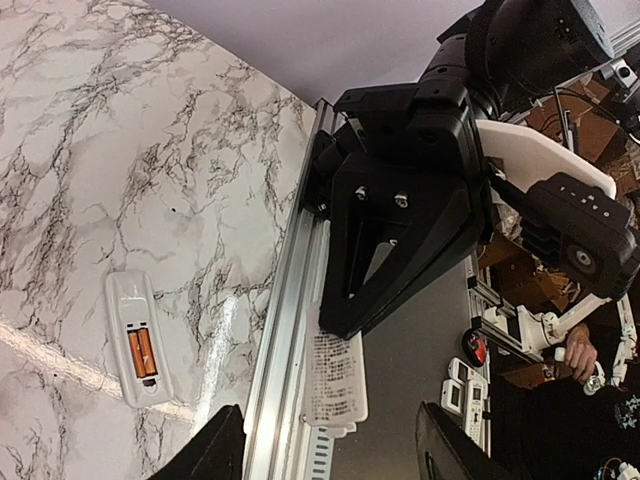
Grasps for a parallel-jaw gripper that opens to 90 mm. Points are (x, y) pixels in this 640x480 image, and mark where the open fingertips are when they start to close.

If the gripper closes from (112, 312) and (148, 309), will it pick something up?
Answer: No

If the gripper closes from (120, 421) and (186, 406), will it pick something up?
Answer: No

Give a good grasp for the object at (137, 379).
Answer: [[102, 343], [168, 334]]

